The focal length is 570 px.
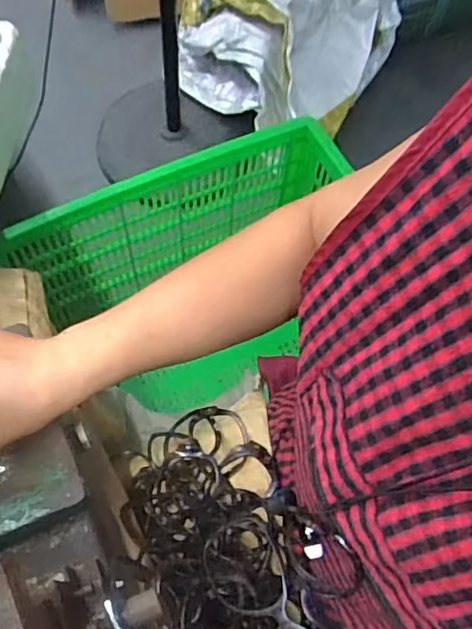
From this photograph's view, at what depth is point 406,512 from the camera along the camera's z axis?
0.893 feet

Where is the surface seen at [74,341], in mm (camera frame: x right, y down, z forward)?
(-107, 18, 366)

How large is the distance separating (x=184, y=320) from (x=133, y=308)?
36 millimetres

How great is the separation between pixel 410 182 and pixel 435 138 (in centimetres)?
2.0

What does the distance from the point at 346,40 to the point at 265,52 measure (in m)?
0.191

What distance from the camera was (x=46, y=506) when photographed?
358 mm

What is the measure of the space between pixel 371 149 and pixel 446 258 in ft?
5.504

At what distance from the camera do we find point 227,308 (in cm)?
40.5

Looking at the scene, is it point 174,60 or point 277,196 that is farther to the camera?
point 174,60

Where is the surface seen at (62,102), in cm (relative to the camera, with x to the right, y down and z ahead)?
(-45.2, -54.0, 147.3)

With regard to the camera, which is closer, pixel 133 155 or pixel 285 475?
pixel 285 475

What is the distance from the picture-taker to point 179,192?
1.071 meters

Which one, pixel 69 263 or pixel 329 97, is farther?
pixel 329 97

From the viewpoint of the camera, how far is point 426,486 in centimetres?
26.9

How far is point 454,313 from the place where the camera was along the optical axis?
0.832ft

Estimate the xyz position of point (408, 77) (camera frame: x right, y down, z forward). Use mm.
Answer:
(468, -650, 1724)

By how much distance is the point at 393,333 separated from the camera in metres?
0.281

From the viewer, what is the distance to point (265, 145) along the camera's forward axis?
106.3 cm

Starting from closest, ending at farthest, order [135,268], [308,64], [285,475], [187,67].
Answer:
[285,475]
[135,268]
[308,64]
[187,67]

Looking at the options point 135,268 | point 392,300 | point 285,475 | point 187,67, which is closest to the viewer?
point 392,300

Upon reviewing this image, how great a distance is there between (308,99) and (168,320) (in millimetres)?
1126

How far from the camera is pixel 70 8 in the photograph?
1.523 meters
